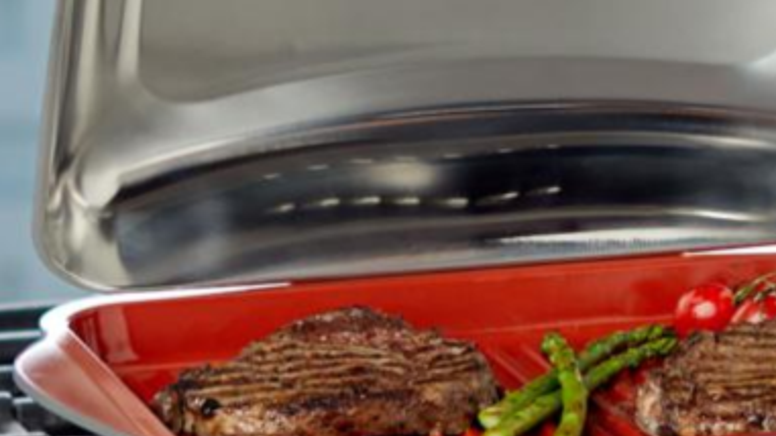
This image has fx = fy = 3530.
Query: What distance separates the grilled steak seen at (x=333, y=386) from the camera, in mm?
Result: 1286 mm
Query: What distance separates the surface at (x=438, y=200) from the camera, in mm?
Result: 1369 mm
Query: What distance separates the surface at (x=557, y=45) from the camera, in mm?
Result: 1356 mm
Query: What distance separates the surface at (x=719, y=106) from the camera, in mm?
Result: 1374 mm
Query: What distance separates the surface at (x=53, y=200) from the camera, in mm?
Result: 1273 mm
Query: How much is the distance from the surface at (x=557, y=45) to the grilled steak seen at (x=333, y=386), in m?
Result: 0.166 m
